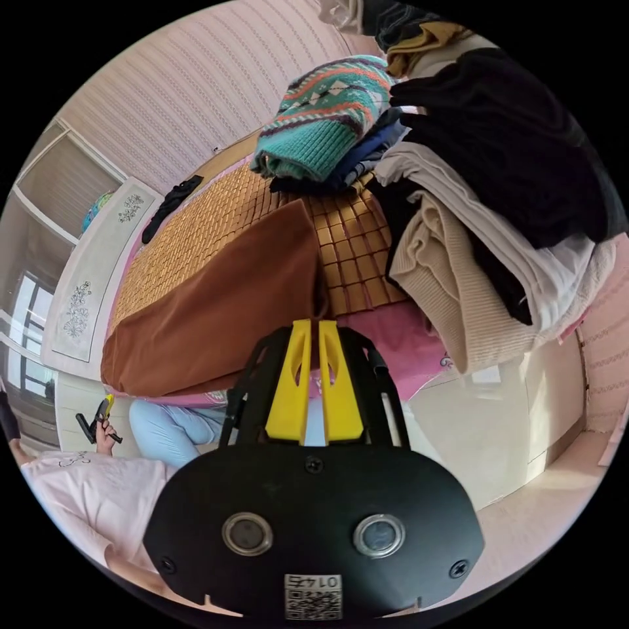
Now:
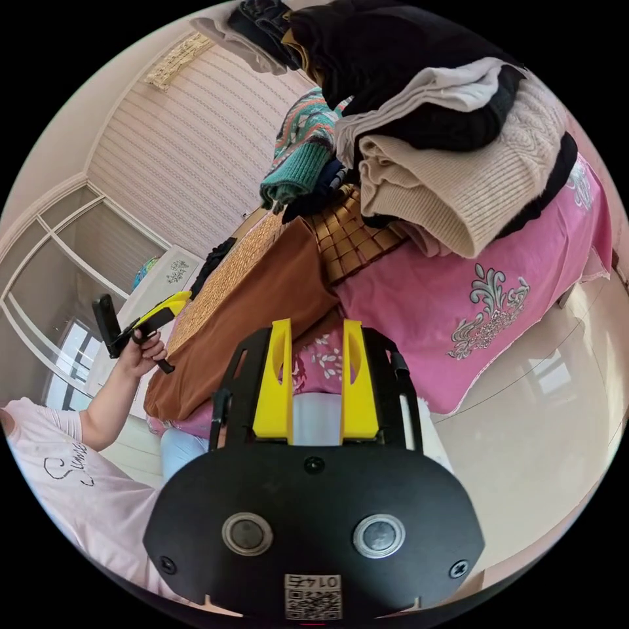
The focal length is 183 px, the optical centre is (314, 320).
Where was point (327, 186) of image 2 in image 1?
[341, 180]
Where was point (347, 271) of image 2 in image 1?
[351, 308]
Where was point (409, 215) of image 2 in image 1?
[430, 314]
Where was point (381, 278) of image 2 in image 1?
[381, 331]
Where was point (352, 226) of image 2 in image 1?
[360, 245]
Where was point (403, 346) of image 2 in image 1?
hidden
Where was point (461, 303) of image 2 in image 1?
[433, 362]
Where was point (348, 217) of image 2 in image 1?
[357, 229]
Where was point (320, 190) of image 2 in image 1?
[332, 183]
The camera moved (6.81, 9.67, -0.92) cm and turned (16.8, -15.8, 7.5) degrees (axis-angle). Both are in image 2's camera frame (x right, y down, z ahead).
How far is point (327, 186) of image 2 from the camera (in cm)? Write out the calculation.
Same point in image 1: (341, 180)
Lens distortion: too large to triangulate
Depth by eye: about 29.2 cm
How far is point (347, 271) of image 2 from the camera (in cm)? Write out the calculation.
Same point in image 1: (351, 308)
Lens distortion: small
With the camera's turn undone = (351, 308) rotated by (-16.8, 15.8, -7.5) degrees = (411, 355)
Parallax in y = 355 - 271 = 84 px
Pixels from centre = 355 - 320 = 35 px
Depth = (focal length * move down - pixels from centre * move ahead) / parallax = (183 * 9.67 - 35 * (-0.92)) / 84 = (1769.61 - (-32.2)) / 84 = 1801.81 / 84 = 21.5 cm
